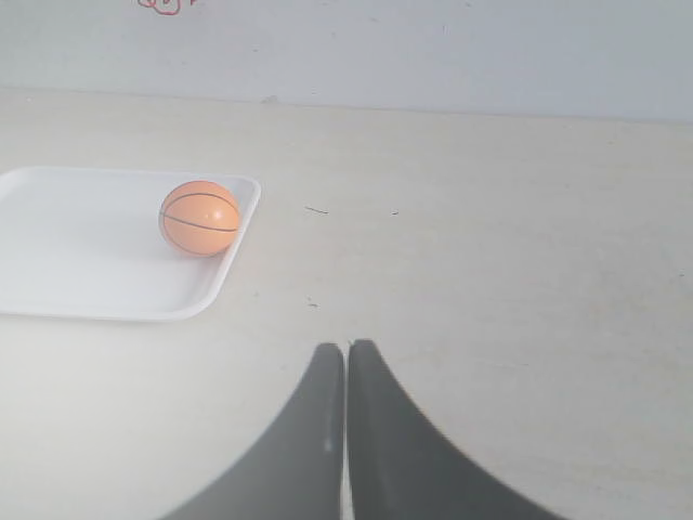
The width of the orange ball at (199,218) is 58 mm.
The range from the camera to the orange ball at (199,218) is 392 mm.
